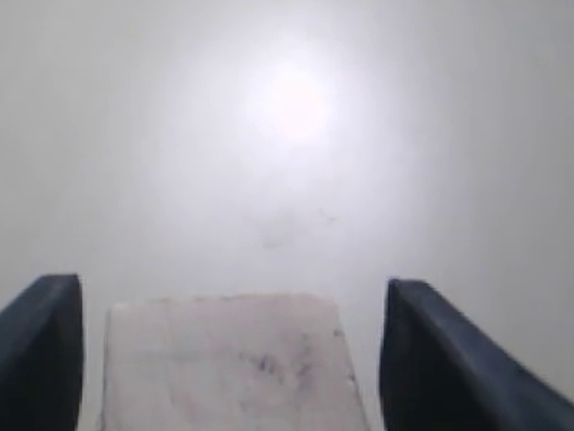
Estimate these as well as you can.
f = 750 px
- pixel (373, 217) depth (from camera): 51.2 cm
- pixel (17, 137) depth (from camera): 54.2 cm
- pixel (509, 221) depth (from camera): 52.3 cm
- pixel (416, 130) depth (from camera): 60.0 cm
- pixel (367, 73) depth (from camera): 66.2 cm
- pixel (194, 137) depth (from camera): 56.3 cm
